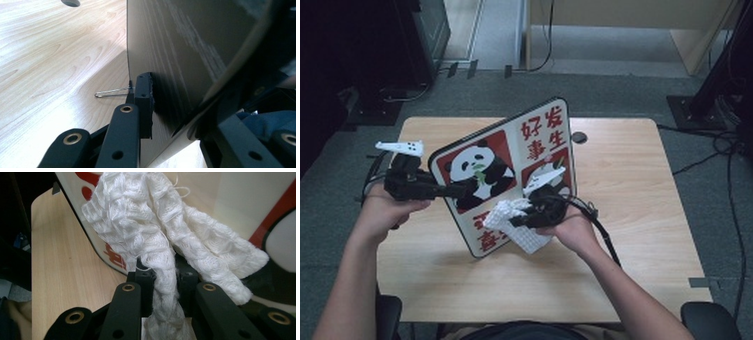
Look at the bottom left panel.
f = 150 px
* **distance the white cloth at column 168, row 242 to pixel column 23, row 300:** 1393 mm
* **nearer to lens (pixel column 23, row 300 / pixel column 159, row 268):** pixel column 159, row 268
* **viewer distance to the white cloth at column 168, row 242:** 85 mm
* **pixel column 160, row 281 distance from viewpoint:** 80 mm
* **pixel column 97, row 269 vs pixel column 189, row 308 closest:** pixel column 189, row 308
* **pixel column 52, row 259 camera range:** 257 mm
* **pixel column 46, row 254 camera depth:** 267 mm
